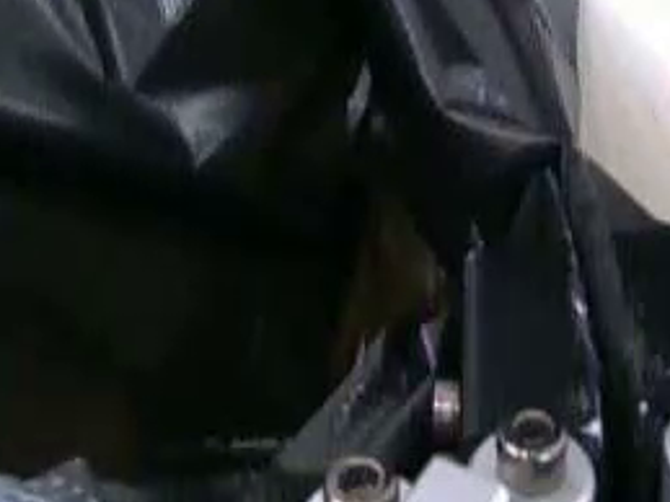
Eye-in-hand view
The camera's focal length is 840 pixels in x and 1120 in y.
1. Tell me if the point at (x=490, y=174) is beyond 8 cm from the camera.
yes
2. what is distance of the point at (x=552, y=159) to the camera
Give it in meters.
0.130 m
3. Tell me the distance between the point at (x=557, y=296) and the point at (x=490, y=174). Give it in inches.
1.2 in
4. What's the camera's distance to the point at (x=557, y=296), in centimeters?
10.7 cm
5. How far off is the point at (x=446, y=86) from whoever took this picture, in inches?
5.5 in
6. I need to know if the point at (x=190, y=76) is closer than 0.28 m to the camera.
yes
